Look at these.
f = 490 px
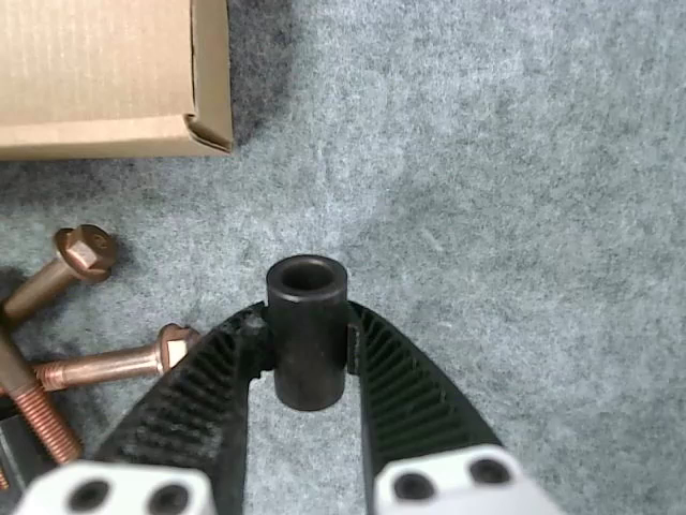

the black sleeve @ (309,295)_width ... 1.8 cm
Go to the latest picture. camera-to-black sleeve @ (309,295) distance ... 11.0 cm
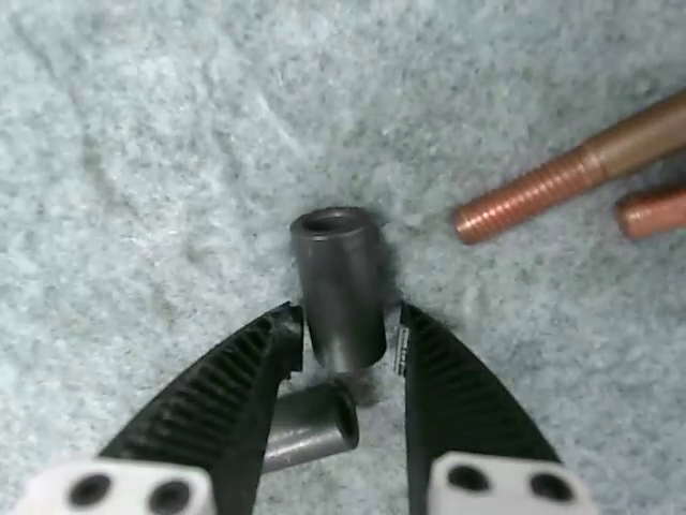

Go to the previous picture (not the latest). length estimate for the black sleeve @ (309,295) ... 4.1 cm
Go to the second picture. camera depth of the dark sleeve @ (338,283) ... 10.8 cm
